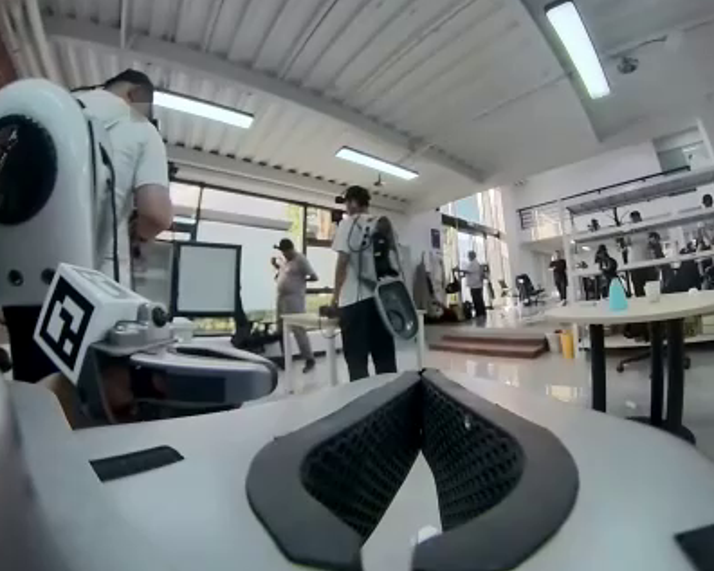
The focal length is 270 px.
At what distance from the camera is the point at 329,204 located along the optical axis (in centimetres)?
479.0

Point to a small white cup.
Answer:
(655, 289)

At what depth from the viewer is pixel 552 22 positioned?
90.8cm

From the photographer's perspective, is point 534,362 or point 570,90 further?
point 534,362

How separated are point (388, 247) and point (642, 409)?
6.849 ft

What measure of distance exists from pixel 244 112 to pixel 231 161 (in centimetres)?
167.8

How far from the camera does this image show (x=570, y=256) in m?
2.55

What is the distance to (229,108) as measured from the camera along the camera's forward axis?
209.7cm

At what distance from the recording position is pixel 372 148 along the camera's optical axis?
339.0 centimetres

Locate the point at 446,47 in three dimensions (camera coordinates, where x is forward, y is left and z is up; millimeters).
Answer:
(1611, -645, 1937)

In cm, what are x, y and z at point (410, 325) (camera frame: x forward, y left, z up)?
(189.5, -36.6, -28.5)

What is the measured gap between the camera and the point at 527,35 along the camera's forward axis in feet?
4.24

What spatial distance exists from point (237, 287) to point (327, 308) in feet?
2.08

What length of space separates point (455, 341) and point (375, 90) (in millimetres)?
3758

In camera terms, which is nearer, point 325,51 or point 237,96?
point 325,51

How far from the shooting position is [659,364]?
92.6cm

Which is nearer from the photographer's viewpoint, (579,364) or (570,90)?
(570,90)

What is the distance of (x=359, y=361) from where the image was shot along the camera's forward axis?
181.6 centimetres
